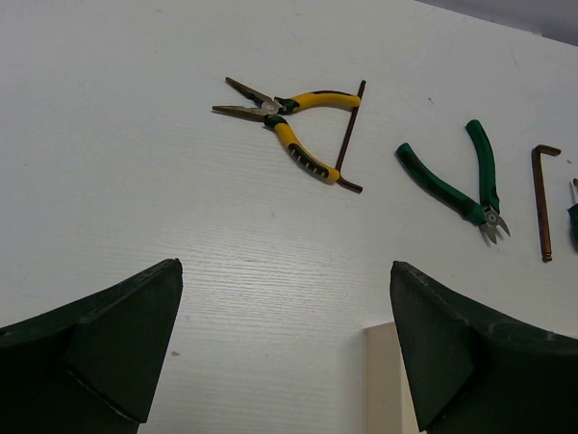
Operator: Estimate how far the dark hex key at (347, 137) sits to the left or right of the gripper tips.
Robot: I'd say 6.0 centimetres to the right.
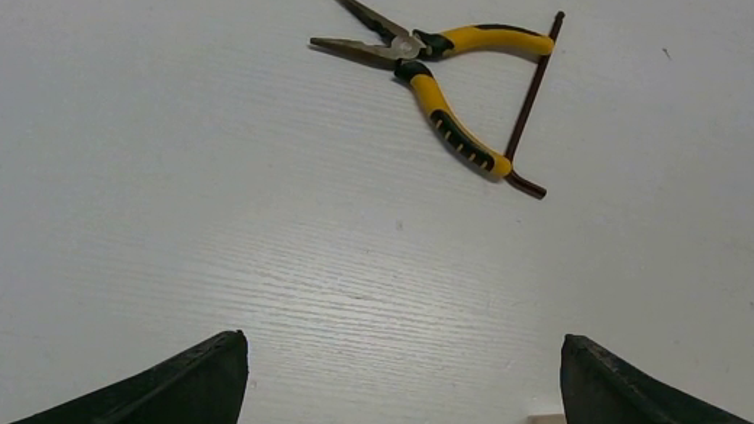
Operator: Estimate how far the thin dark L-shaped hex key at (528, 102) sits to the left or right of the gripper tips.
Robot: I'd say 7.7 centimetres to the right.
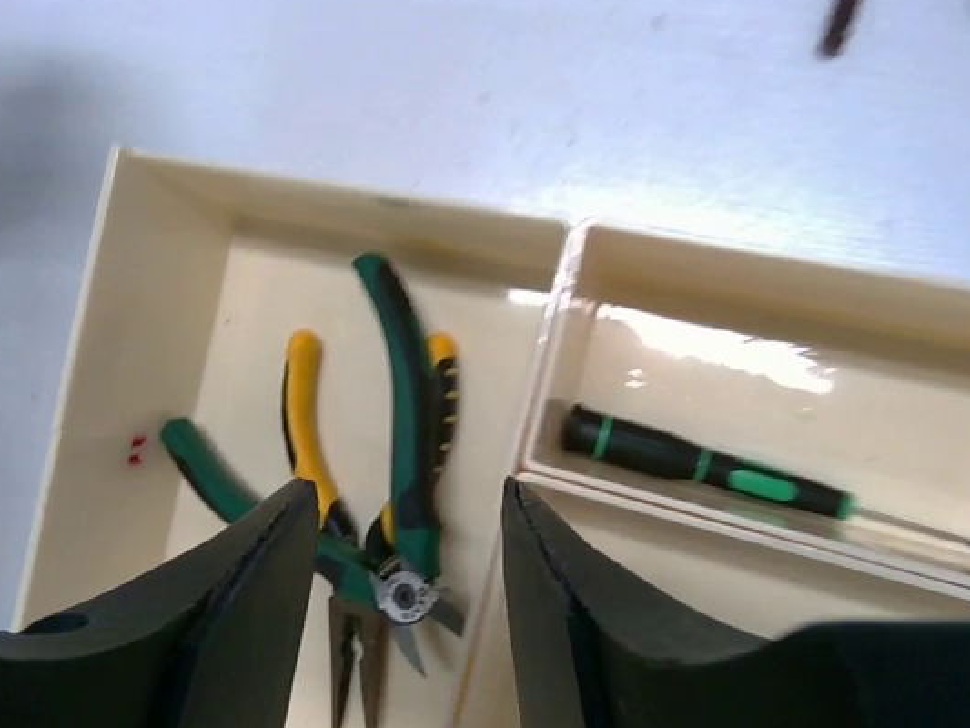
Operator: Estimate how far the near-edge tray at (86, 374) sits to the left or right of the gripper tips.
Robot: I'd say 12.4 centimetres to the left.
